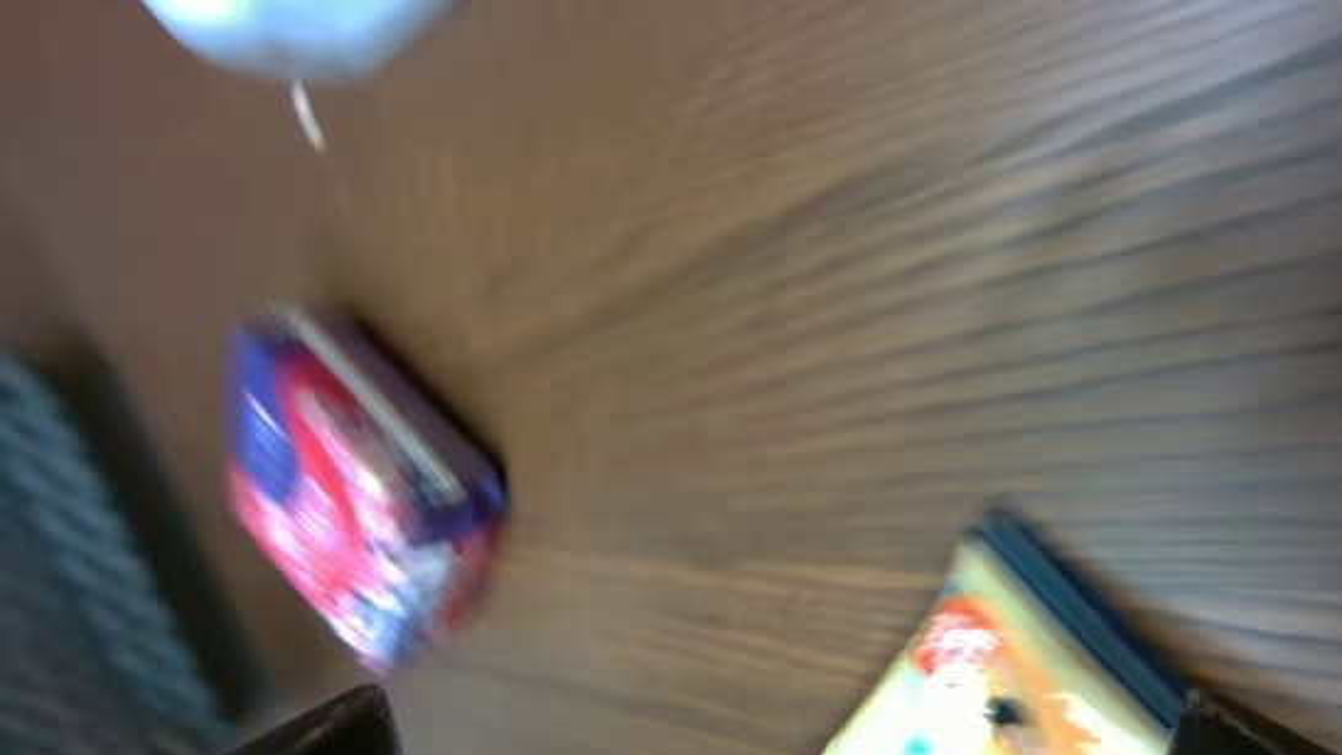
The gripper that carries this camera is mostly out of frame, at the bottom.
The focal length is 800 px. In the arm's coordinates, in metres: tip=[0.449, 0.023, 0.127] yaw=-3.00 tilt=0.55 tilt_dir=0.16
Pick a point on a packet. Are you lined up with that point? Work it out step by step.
Packet: at (369, 500)
Where the gripper would land: (1062, 384)
Error right in the image ≈ -0.239 m
Error up in the image ≈ -0.081 m
Image right, in the arm's axes = (cos(yaw), sin(yaw)) = (cos(-3.00), sin(-3.00)) = (-0.990, -0.141)
Image up, in the arm's axes = (-sin(yaw), cos(yaw)) = (0.141, -0.990)
Move = error right * image right + error up * image up = -0.239 * (-0.990, -0.141) + (-0.081) * (0.141, -0.990) = (0.225, 0.114) m
New position = tip + move = (0.449, 0.023) + (0.225, 0.114) = (0.674, 0.137) m
Distance to move = sqrt(0.225^2 + 0.114^2) = 0.252 m
Lined up (within 0.02 m)? 0.252 >= 0.02, so no
